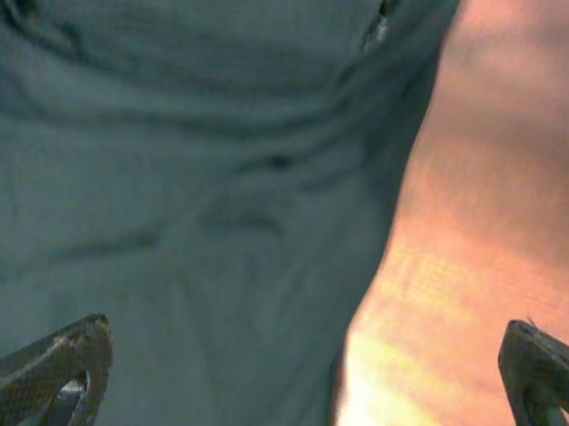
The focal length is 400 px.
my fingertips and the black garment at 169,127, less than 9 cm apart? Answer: no
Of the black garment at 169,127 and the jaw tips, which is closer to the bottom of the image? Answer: the jaw tips
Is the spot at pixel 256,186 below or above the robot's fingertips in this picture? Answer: above
